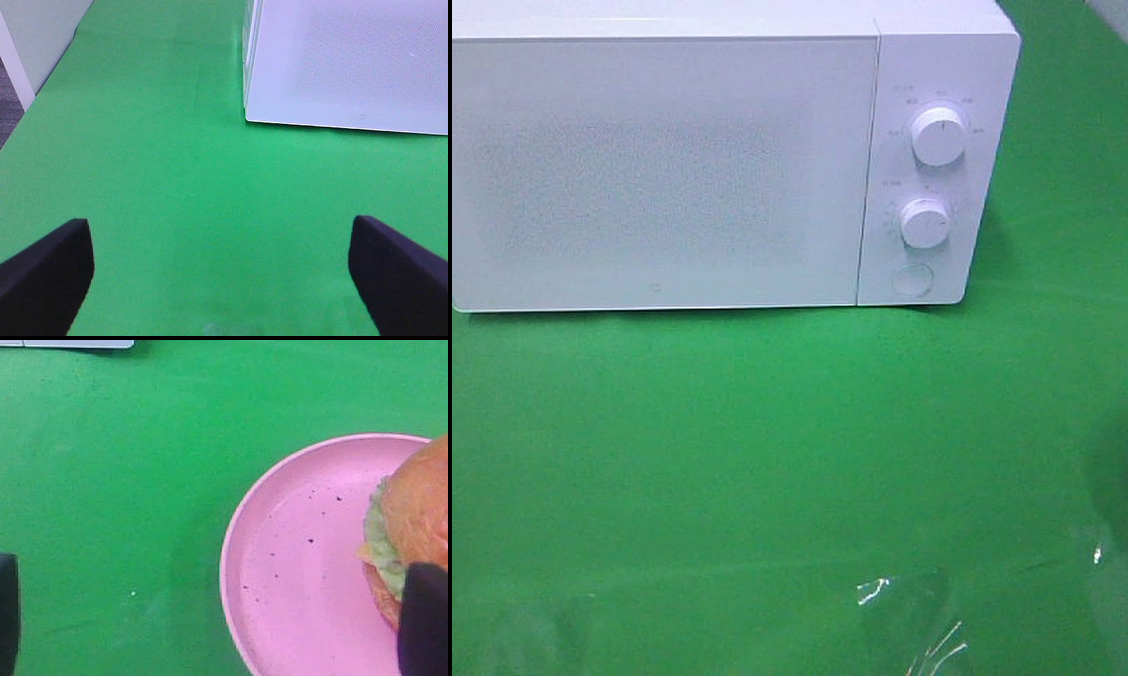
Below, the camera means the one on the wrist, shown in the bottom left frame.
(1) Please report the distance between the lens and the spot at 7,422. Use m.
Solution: Around 0.501m.
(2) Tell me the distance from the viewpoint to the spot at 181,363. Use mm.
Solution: Its depth is about 534mm.
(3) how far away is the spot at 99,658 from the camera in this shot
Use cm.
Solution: It's about 38.7cm away.
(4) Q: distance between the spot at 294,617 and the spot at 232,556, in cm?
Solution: 5.0cm or so.
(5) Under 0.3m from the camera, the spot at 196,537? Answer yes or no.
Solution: No
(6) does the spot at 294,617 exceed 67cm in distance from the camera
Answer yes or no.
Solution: No
